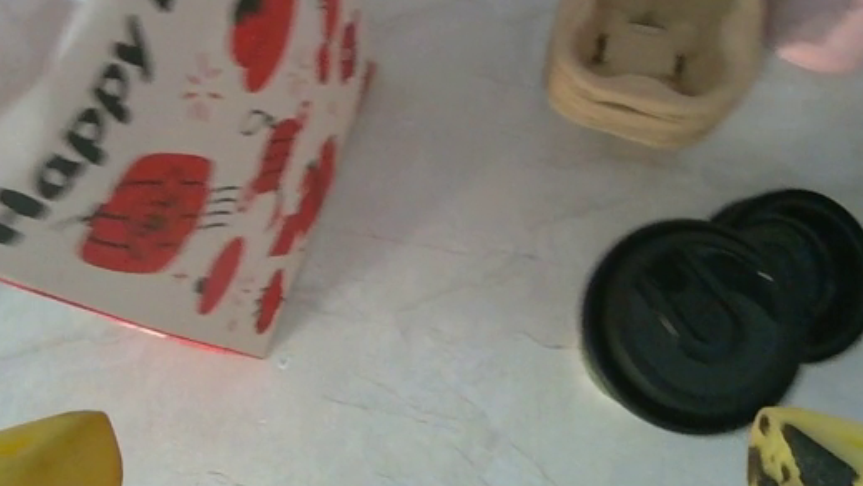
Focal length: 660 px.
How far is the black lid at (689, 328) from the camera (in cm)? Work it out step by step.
Actual size ≈ 8.0 cm
Opposite edges: (608, 389), (767, 271)
Size in the image = √((767 − 608)² + (389 − 271)²) = 198 px
Distance from the camera = focal length × actual size / size in the image = 660 × 8.0 / 198 = 26.7 cm
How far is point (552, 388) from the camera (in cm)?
36.8
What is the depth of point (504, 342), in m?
0.38
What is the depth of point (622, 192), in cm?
40.1
